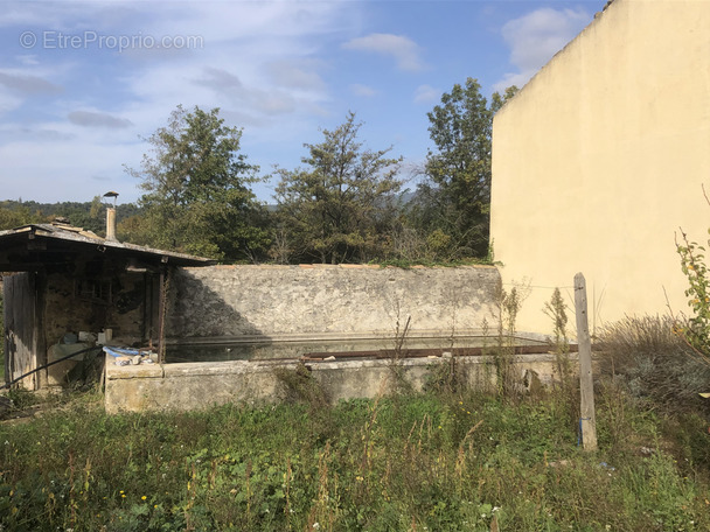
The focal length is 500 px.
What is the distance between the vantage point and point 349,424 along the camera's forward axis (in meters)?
6.12

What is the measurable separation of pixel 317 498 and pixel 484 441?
2194mm

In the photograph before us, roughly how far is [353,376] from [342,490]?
317 centimetres

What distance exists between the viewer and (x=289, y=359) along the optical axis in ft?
25.2

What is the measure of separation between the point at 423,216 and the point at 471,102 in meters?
5.97

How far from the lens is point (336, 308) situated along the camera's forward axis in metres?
13.2

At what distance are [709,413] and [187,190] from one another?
75.1ft

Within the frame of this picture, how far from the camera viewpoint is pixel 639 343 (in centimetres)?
707

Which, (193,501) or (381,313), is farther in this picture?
(381,313)

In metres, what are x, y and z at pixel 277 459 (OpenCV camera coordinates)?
(-0.76, 1.90, 4.96)

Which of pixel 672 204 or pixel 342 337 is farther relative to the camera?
pixel 342 337

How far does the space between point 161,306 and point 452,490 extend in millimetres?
5323

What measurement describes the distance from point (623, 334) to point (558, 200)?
17.8ft

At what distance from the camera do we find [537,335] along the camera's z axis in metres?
12.3

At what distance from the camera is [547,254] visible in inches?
502

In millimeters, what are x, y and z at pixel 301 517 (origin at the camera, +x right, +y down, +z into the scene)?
(-414, 1959, 3924)

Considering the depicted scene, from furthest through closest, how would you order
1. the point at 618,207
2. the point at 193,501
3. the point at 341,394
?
the point at 618,207 > the point at 341,394 > the point at 193,501

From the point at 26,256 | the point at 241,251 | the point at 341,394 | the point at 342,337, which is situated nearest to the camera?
the point at 341,394

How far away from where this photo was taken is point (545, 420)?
19.5 feet

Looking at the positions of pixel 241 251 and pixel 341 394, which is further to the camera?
pixel 241 251

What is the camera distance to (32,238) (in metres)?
6.84

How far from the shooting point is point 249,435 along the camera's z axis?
571 centimetres

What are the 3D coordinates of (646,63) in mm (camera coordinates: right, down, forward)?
(5565, -3870, 9625)
